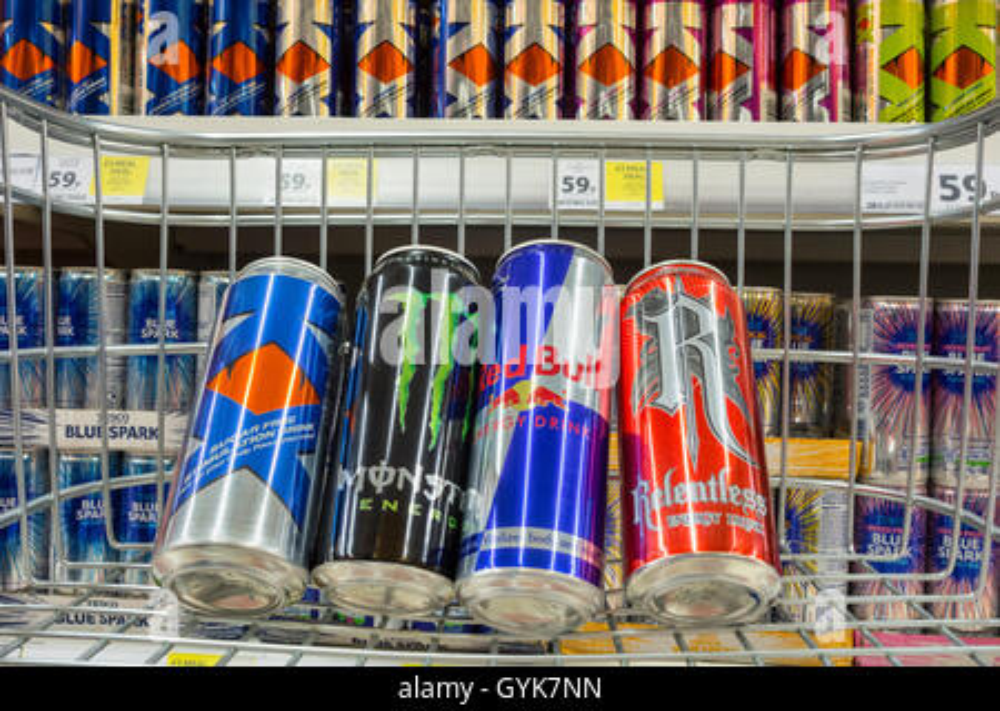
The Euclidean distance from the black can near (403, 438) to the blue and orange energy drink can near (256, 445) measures 65 millimeters.
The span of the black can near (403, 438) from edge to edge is 56 millimeters.
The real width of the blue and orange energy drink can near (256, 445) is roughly 60 millimeters.
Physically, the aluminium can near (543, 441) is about 173 millimeters in length.
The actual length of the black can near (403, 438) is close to 164 millimeters.
